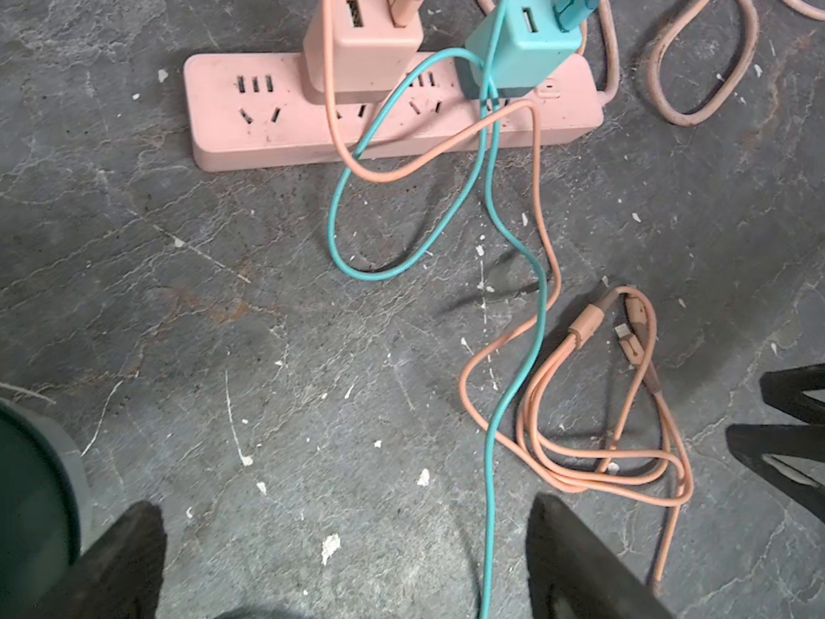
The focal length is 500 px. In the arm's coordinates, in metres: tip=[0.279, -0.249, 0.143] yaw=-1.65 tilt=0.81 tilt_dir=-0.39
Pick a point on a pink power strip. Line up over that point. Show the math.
Pink power strip: pixel (254, 121)
Going straight down, the gripper lands at: (251, 467)
Offset right in the picture ≈ -0.010 m
Offset up in the picture ≈ 0.137 m
Picture right, in the arm's axes = (cos(yaw), sin(yaw)) = (cos(-1.65), sin(-1.65)) = (-0.079, -0.997)
Picture up, in the arm's axes = (-sin(yaw), cos(yaw)) = (0.997, -0.079)
Move = offset right × picture right + offset up × picture up = -0.010 × (-0.079, -0.997) + 0.137 × (0.997, -0.079) = (0.137, -0.001) m
Target = tip + move = (0.279, -0.249) + (0.137, -0.001) = (0.416, -0.250) m
Distance to move = √(0.137² + (-0.001)²) = 0.137 m
Lined up already (within 0.02 m)? 0.137 ≥ 0.02, so no
